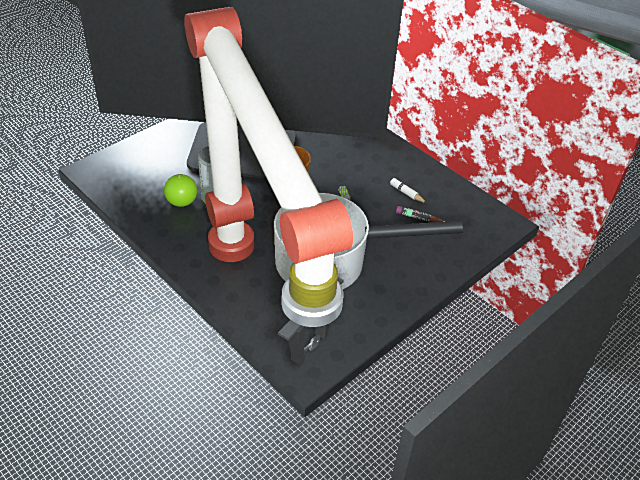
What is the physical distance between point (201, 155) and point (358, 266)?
367 mm

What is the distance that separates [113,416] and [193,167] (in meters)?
0.752

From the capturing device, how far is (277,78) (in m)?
1.494

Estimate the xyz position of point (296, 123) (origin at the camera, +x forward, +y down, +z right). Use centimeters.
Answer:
(156.8, -24.2, -4.9)

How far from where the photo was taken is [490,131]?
193.1 cm

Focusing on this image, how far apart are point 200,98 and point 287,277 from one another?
17.41 inches

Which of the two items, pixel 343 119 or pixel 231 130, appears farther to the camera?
pixel 343 119

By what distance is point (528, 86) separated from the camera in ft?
5.822

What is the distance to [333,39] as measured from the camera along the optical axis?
1.421 metres

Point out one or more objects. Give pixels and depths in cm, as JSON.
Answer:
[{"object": "monitor", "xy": [284, 46], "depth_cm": 144.2}]

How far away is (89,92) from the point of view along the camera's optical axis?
2.926 meters

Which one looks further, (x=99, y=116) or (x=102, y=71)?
(x=99, y=116)

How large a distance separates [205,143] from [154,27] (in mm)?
286

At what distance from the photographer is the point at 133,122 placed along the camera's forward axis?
9.202ft

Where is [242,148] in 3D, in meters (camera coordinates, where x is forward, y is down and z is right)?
(1.630, -0.198, -0.168)

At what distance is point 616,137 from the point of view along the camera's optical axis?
5.454 feet

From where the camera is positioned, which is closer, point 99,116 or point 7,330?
point 7,330

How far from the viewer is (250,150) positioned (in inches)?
64.04
